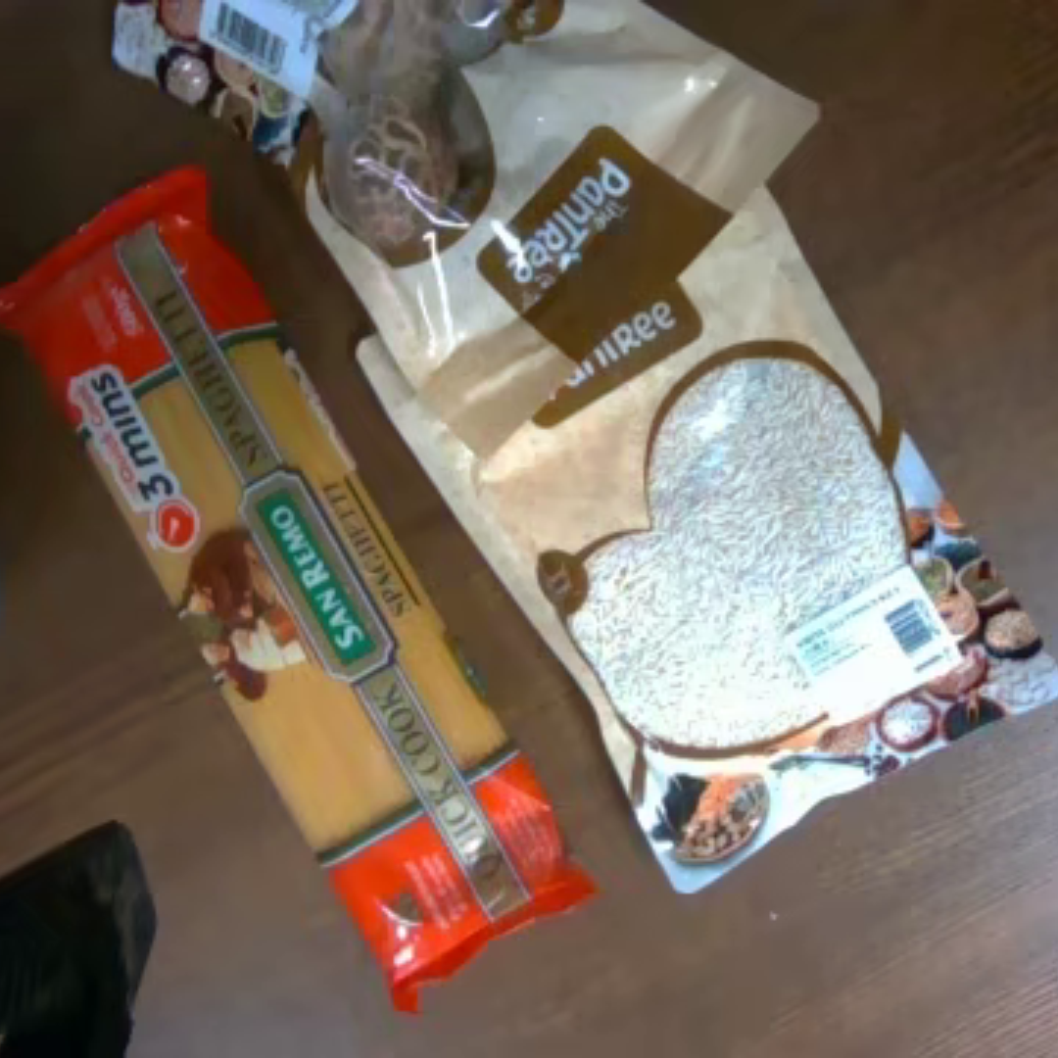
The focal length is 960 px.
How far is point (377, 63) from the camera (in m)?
0.321
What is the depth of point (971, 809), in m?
0.345
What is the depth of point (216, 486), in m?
0.341
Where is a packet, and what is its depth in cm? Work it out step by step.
Position in the image: (136, 310)
Opposite edges: (82, 229), (505, 931)
Apparent size = √((505 − 82)² + (931 − 229)²) = 820 px
Real size ≈ 29.8 cm
Depth = focal length × real size ÷ apparent size = 960 × 29.8 ÷ 820 = 34.9 cm
